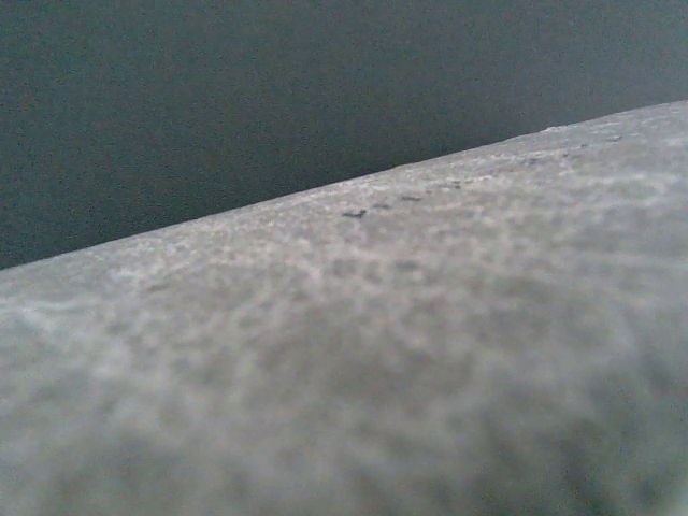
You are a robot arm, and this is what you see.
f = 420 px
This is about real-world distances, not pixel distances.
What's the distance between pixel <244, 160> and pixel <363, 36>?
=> 0.041 m
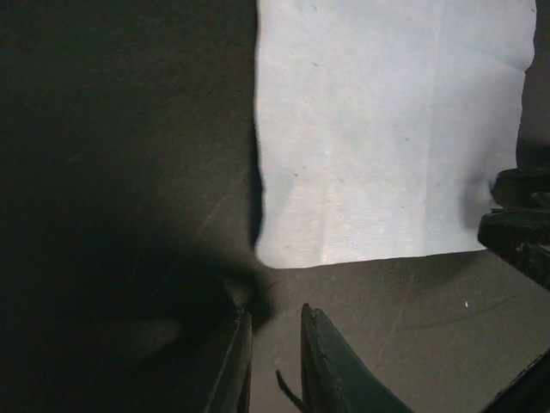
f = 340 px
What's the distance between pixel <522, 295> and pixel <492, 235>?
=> 0.076 m
